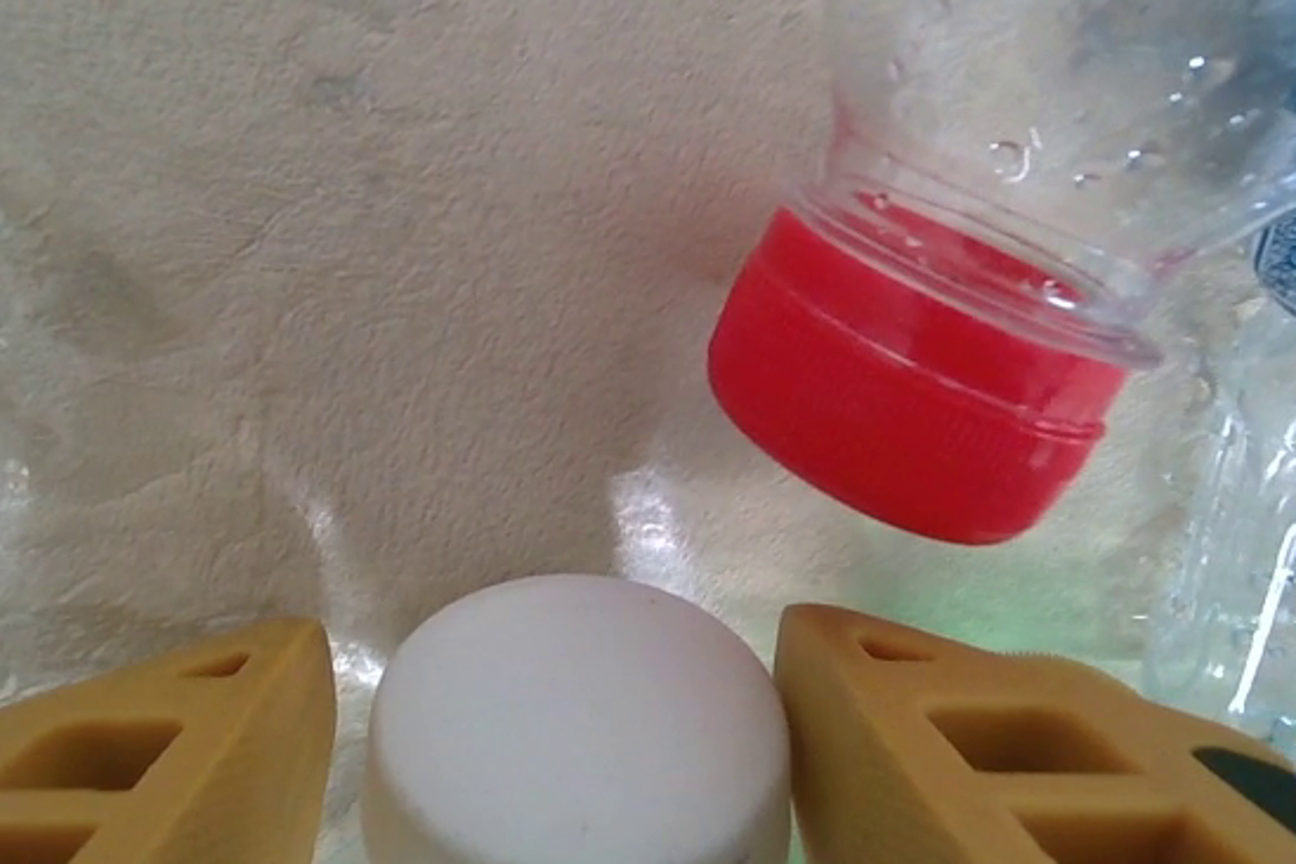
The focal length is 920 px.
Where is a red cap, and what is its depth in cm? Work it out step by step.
Location: (950, 426)
Endpoints: (723, 313), (1069, 476)
Apparent span = sqrt((1069 - 723)**2 + (476 - 313)**2) = 382 px
Physical span ~ 3.0 cm
Depth = focal length * physical span / apparent span = 920 * 3.0 / 382 = 7.2 cm
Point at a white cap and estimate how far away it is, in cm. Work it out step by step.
Location: (577, 732)
Endpoints: (371, 731), (784, 731)
Apparent span = 784 - 371 = 413 px
Physical span ~ 3.6 cm
Depth = focal length * physical span / apparent span = 920 * 3.6 / 413 = 8.0 cm
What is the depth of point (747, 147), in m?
0.096
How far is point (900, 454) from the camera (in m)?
0.070
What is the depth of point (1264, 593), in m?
0.146
